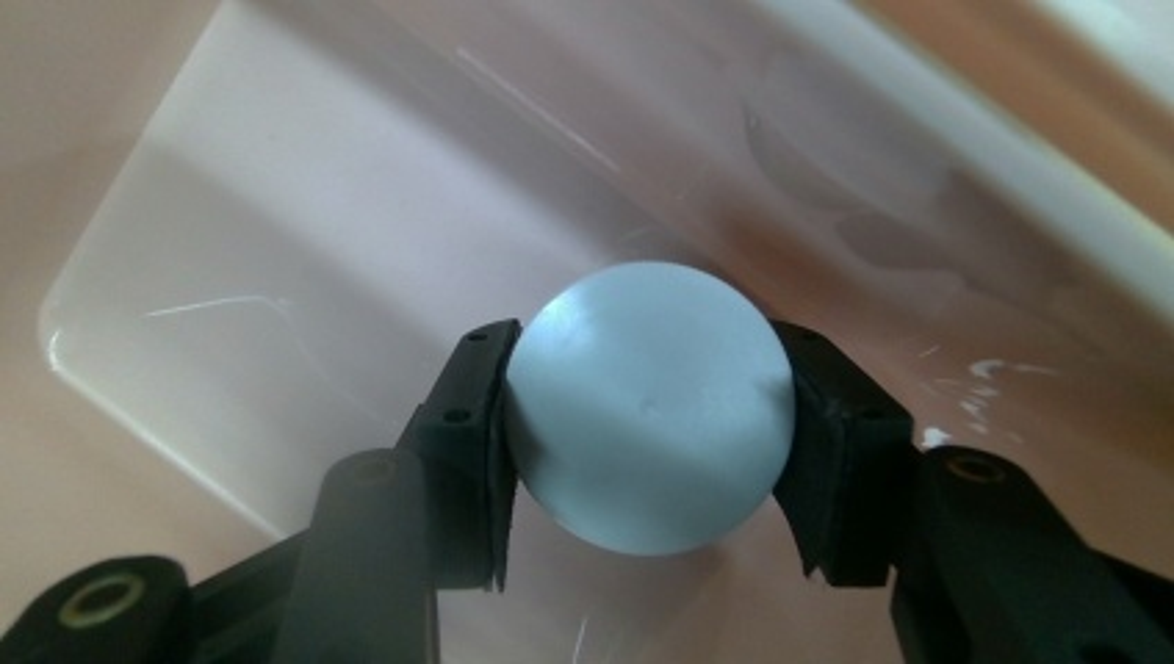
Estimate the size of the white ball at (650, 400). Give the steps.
Physical span ≈ 4.1 cm
Edges: (650, 264), (650, 554)
Span in the image = 554 − 264 = 290 px
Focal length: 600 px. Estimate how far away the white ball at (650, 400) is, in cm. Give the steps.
Distance = focal length × physical span ÷ span in the image = 600 × 4.1 ÷ 290 = 8.5 cm
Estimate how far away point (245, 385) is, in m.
0.173
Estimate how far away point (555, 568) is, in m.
0.178
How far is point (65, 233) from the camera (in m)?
0.165
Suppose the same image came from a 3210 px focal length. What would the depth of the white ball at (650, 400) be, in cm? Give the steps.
Distance = focal length × physical span ÷ span in the image = 3210 × 4.1 ÷ 290 = 45.4 cm
